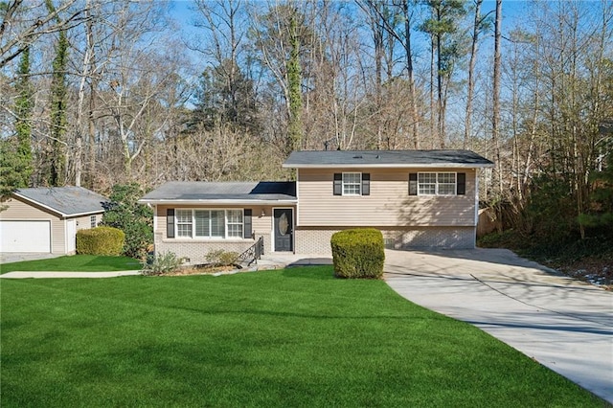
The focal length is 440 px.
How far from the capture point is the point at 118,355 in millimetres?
5488

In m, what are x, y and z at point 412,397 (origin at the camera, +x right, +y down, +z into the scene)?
(1.00, 1.84, 4.13)

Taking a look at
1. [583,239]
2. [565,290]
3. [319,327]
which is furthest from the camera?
[583,239]

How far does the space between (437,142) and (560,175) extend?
472 inches

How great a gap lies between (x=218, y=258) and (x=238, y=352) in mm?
9560

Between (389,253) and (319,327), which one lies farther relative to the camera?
(389,253)

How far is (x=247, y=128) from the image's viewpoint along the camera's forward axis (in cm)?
2845

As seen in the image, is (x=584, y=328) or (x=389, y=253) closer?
(x=584, y=328)

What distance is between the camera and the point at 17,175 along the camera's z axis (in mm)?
19688

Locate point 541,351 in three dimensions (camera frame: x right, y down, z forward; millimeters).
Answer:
(2945, 1854, 5457)

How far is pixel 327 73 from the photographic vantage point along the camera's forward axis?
27.9 m

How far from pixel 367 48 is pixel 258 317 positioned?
82.8 ft

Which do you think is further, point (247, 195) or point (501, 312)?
point (247, 195)

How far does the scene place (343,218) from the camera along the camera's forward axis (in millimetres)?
17531

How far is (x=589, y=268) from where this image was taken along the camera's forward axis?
12.0 metres

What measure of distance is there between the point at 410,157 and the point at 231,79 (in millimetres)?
17452

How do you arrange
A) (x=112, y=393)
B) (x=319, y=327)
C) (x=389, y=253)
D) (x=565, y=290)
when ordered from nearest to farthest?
(x=112, y=393) → (x=319, y=327) → (x=565, y=290) → (x=389, y=253)

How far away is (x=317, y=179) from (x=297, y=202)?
1.24m

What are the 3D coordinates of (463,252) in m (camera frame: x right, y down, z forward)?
(5.89, 1.82, 16.39)

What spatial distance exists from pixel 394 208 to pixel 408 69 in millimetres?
13709

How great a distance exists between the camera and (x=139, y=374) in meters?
4.82

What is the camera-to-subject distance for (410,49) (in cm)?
2806

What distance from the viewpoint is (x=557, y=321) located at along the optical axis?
710 centimetres
